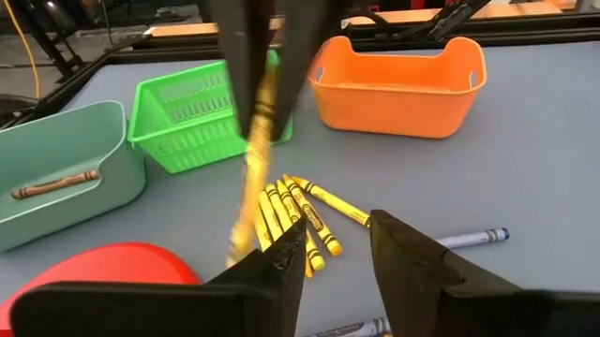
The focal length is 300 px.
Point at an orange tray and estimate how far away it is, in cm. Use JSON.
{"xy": [394, 80], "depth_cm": 35.1}
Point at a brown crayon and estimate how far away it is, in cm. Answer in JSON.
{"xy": [54, 183], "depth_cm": 29.7}
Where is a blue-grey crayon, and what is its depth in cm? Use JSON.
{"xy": [473, 238], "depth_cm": 20.7}
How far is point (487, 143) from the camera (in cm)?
27.7
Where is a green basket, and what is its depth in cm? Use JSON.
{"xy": [192, 111], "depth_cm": 35.8}
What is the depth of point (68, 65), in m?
2.52
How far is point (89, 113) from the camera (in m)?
0.30
